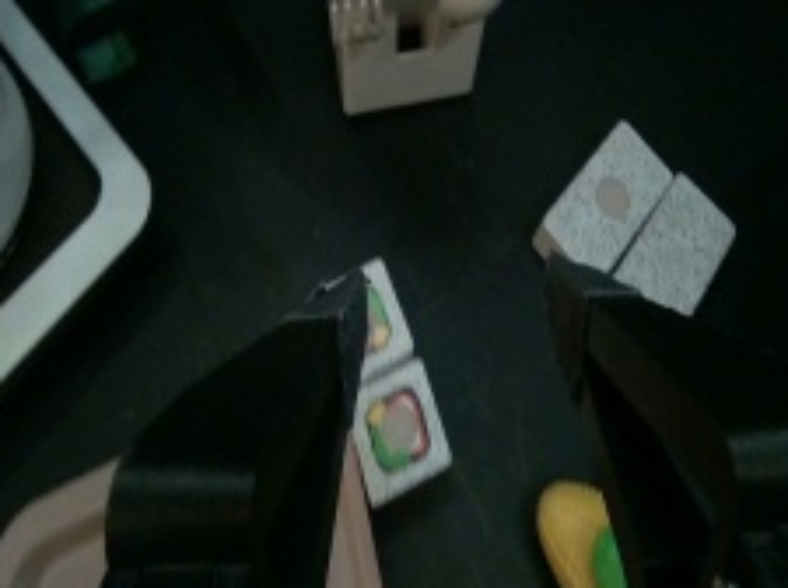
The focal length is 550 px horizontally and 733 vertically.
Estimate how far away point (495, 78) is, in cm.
32.8
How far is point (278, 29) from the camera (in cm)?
32.6
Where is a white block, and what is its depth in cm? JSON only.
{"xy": [397, 432], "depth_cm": 23.8}
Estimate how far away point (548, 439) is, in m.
0.265
